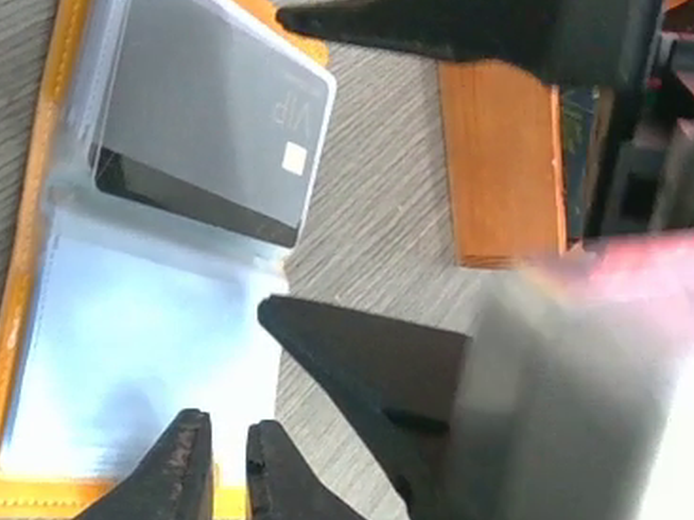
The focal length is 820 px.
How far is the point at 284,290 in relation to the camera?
0.272 m

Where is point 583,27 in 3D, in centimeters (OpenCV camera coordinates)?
(3.3, -3.3, 12.4)

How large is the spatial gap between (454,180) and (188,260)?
0.599ft

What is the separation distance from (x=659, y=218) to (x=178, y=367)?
13.7 cm

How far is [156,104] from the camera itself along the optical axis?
0.206 metres

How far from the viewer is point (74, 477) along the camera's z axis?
0.641 ft

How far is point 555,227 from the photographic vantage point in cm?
35.8

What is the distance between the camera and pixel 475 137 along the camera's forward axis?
0.367 metres

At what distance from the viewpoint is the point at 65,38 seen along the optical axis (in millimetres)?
194

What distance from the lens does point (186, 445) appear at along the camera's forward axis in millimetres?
119

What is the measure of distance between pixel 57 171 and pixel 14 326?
0.126 ft

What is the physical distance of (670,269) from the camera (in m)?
0.081

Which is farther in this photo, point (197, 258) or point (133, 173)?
point (197, 258)

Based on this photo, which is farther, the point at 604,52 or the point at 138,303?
the point at 138,303

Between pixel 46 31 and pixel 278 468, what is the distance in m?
0.134

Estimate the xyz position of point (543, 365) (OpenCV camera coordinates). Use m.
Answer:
(0.017, 0.010, 0.075)

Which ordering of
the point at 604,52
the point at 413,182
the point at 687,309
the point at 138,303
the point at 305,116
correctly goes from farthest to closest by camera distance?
1. the point at 413,182
2. the point at 305,116
3. the point at 138,303
4. the point at 604,52
5. the point at 687,309

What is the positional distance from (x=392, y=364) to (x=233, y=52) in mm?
95

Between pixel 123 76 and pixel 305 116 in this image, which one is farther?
pixel 305 116

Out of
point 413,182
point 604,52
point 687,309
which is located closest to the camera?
point 687,309

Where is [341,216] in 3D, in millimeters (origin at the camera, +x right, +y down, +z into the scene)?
(-3, -16, 307)

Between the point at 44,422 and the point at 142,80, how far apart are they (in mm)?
87

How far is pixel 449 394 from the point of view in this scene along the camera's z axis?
0.201 m
